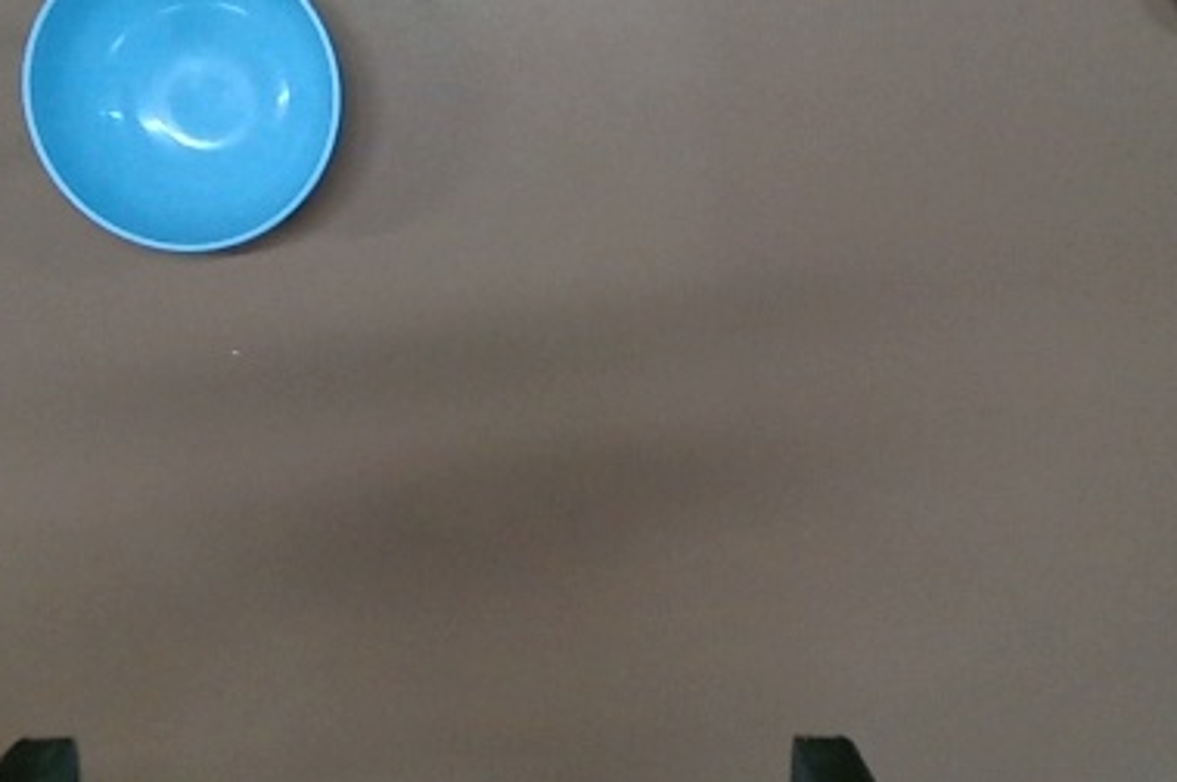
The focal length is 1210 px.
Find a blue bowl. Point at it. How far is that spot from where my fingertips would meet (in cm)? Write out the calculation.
Where the fingertips would meet: pixel (440, 763), depth ≈ 16.4 cm
Blue bowl: pixel (178, 63), depth ≈ 54.8 cm
Forward = object depth − fingertip depth = 54.8 − 16.4 = 38.4 cm
Right of the fingertips ≈ -14.3 cm
Down from the fingertips ≈ -17.4 cm
Distance = √(forward² + right² + down²) = √(38.4² + (-14.3)² + (-17.4)²) = 44.5 cm
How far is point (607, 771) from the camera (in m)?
0.634
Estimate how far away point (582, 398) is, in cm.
59.7
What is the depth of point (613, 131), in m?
0.573
